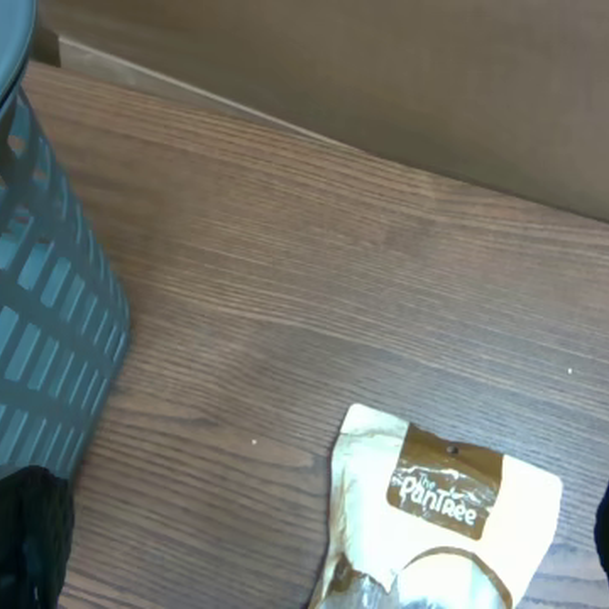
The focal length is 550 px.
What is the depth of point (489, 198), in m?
0.468
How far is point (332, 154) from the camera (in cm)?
48.3
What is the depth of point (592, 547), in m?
0.370
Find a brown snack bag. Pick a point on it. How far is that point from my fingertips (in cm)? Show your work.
Where the fingertips would meet: at (323, 500), depth ≈ 9.5 cm
Brown snack bag: at (445, 508), depth ≈ 35.6 cm
Forward = object depth − fingertip depth = 35.6 − 9.5 = 26.1 cm
Right of the fingertips ≈ 7.7 cm
Down from the fingertips ≈ 9.8 cm
Total distance = √(forward² + right² + down²) = √(26.1² + 7.7² + 9.8²) = 28.9 cm
